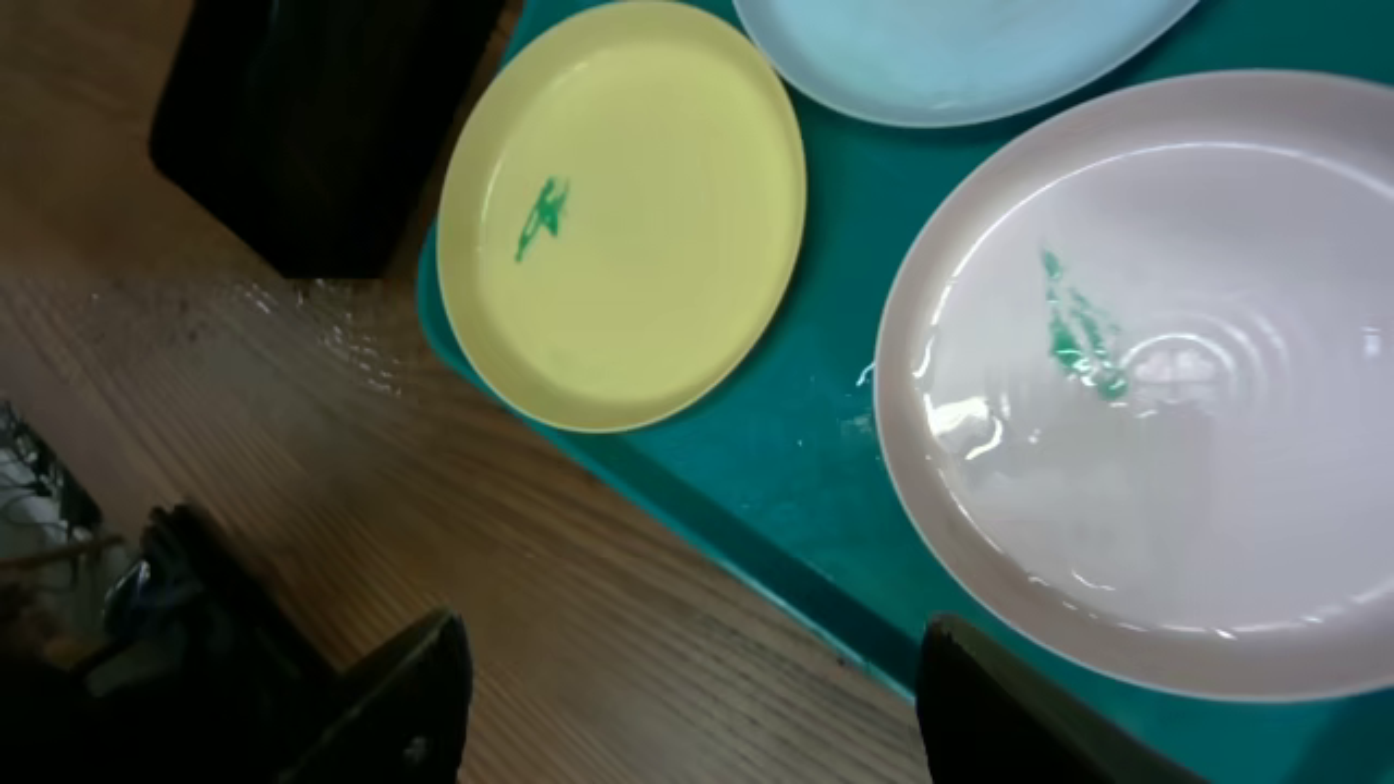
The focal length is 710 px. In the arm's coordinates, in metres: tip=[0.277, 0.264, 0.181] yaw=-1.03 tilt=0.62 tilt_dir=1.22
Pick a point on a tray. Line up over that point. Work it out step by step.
Tray: at (756, 471)
Where the gripper would land: (897, 501)
Offset right in the picture ≈ -0.056 m
Offset up in the picture ≈ 0.009 m
Picture right, in the arm's axes = (cos(yaw), sin(yaw)) = (cos(-1.03), sin(-1.03)) = (0.515, -0.857)
Picture up, in the arm's axes = (-sin(yaw), cos(yaw)) = (0.857, 0.515)
Move = offset right × picture right + offset up × picture up = -0.056 × (0.515, -0.857) + 0.009 × (0.857, 0.515) = (-0.021, 0.053) m
New position = tip + move = (0.277, 0.264) + (-0.021, 0.053) = (0.256, 0.317) m
Length of the move = √((-0.021)² + 0.053²) = 0.057 m
Lined up before the move (within 0.02 m)? 0.057 ≥ 0.02, so no
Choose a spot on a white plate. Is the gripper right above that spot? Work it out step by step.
White plate: at (1135, 347)
Where the gripper would land: (897, 501)
Offset right in the picture ≈ 0.078 m
Offset up in the picture ≈ 0.056 m
Picture right, in the arm's axes = (cos(yaw), sin(yaw)) = (cos(-1.03), sin(-1.03)) = (0.515, -0.857)
Picture up, in the arm's axes = (-sin(yaw), cos(yaw)) = (0.857, 0.515)
Move = offset right × picture right + offset up × picture up = 0.078 × (0.515, -0.857) + 0.056 × (0.857, 0.515) = (0.088, -0.038) m
New position = tip + move = (0.277, 0.264) + (0.088, -0.038) = (0.365, 0.226) m
Length of the move = √(0.088² + (-0.038)²) = 0.096 m
Lined up (within 0.02 m)? 0.096 ≥ 0.02, so no
